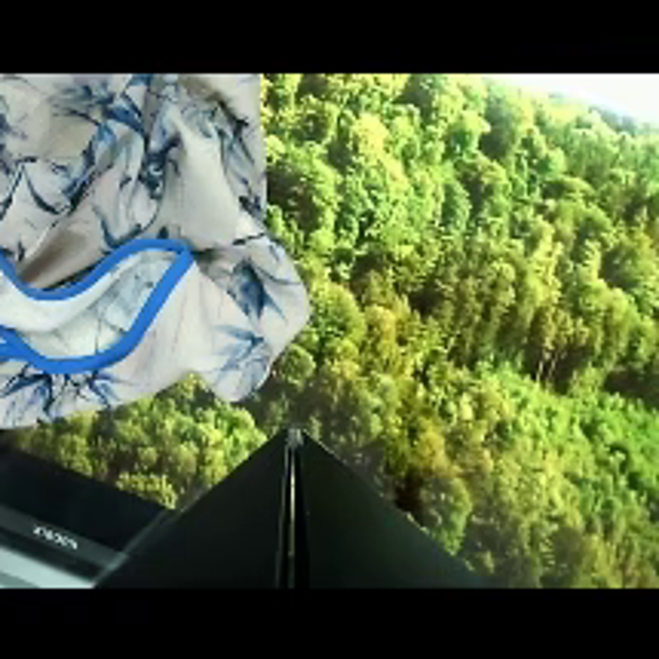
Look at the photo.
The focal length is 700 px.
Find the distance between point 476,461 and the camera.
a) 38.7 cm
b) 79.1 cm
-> a)
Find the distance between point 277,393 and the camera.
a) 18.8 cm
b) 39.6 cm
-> b)
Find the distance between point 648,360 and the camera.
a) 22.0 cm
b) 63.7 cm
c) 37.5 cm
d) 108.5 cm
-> c)
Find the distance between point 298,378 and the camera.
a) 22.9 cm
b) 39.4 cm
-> b)
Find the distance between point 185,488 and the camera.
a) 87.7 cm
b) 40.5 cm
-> b)
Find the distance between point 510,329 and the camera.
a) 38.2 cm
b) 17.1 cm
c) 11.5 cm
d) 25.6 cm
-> a)
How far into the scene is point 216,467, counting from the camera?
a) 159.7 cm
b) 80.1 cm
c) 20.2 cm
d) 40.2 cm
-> d)
